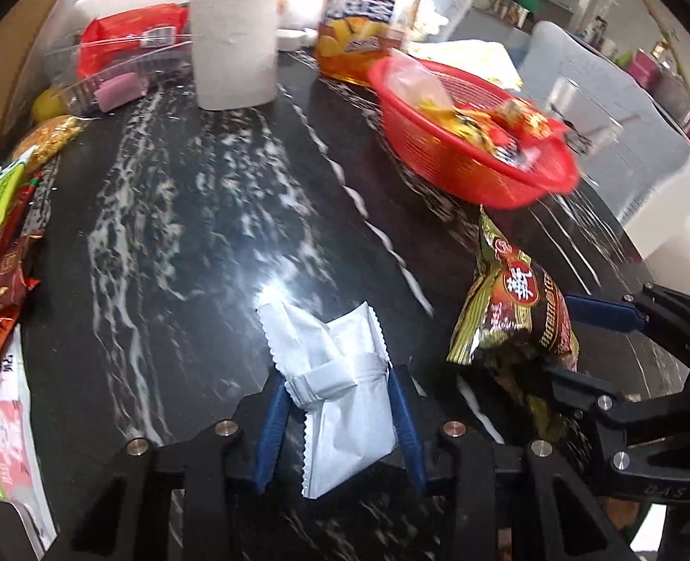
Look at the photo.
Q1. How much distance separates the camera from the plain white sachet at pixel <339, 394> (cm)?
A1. Approx. 9.2 centimeters

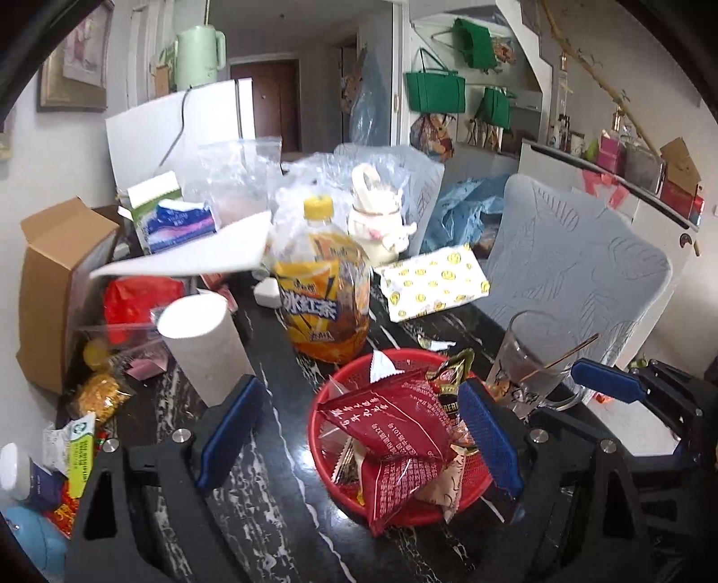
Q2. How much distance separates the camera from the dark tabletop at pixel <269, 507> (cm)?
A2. Approx. 20.2 centimeters

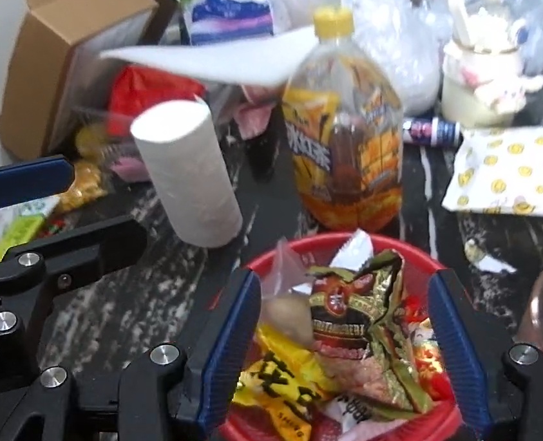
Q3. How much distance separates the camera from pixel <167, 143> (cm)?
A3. Approx. 30.8 centimeters

